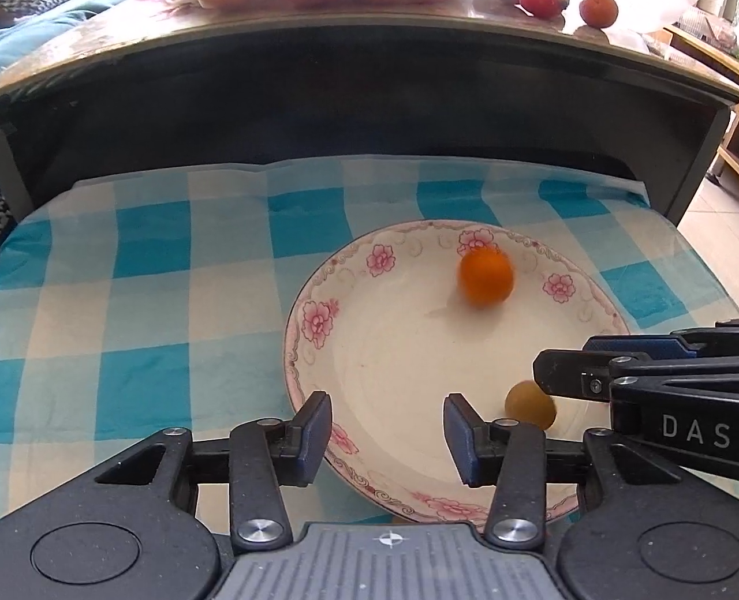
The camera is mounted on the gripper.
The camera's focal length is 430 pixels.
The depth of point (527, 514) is 62 mm.
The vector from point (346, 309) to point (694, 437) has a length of 182 mm.
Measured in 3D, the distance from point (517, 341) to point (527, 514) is 180 mm.
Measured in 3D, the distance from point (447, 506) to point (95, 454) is 171 mm.
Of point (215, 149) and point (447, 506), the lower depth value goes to point (447, 506).
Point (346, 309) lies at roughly 233 mm from the camera.
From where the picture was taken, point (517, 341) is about 233 mm away.
